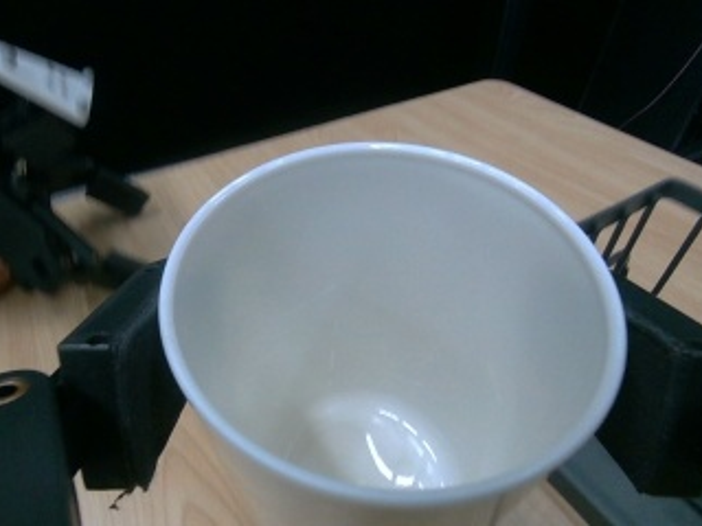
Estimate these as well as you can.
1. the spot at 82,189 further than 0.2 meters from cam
Yes
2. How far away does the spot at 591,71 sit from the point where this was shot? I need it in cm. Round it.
124 centimeters
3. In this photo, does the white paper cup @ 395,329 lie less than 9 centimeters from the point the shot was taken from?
No
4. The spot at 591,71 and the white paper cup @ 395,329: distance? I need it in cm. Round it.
136 centimeters
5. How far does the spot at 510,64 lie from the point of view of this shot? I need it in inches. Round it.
52 inches
